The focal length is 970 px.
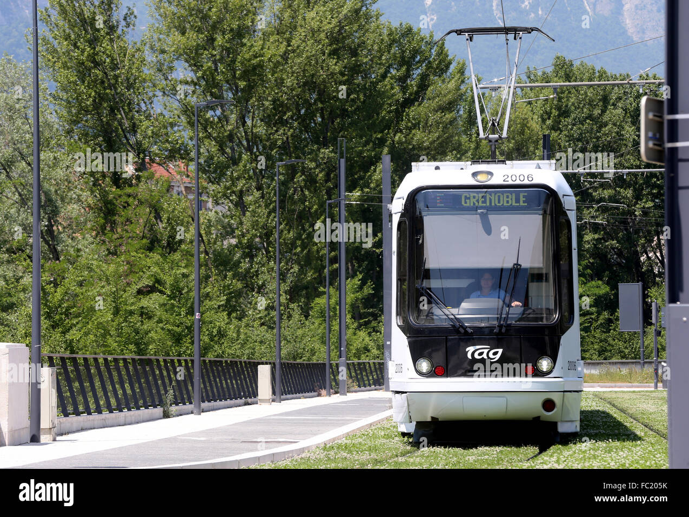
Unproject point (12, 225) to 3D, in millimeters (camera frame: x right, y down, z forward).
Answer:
(-16684, -1641, 48883)

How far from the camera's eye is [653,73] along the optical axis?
63528mm

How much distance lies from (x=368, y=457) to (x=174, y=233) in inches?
1719

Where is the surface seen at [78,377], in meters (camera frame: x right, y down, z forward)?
(-5.04, 2.26, 18.45)

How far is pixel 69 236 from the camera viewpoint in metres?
53.7

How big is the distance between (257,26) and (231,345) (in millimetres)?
22908

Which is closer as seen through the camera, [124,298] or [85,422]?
[85,422]

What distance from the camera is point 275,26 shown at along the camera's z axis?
189 ft

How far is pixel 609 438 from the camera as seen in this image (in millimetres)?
13161

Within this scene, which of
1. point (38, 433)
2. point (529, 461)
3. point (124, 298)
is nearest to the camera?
point (529, 461)

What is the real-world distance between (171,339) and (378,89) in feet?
86.0

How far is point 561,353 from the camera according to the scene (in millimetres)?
12496

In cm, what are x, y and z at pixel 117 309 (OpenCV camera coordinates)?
(-871, 194, 3739)

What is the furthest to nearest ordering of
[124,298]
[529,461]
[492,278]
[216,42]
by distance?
[216,42], [124,298], [492,278], [529,461]

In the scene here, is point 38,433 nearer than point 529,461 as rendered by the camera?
No

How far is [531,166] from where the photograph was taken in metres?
13.5

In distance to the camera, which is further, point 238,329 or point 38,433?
point 238,329

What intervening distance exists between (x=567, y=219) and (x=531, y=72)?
202ft

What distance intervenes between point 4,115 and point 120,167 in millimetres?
6656

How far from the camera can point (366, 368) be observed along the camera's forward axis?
51.8 m

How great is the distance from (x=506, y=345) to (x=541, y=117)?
5775 centimetres

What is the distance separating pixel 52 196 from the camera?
51.2 meters
